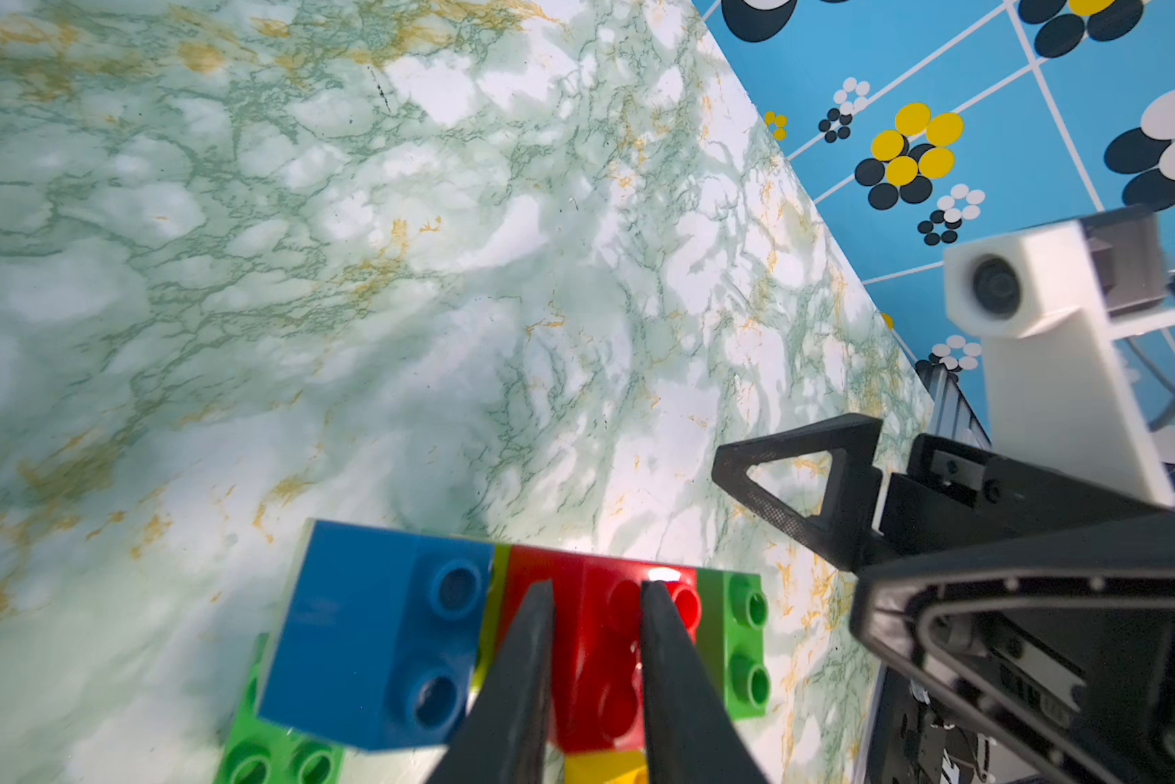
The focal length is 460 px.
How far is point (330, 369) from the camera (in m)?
0.19
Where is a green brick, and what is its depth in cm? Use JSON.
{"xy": [731, 639], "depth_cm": 11.9}
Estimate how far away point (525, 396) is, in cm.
24.0
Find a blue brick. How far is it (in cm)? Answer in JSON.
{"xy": [375, 648], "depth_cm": 8.1}
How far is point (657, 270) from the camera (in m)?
0.32
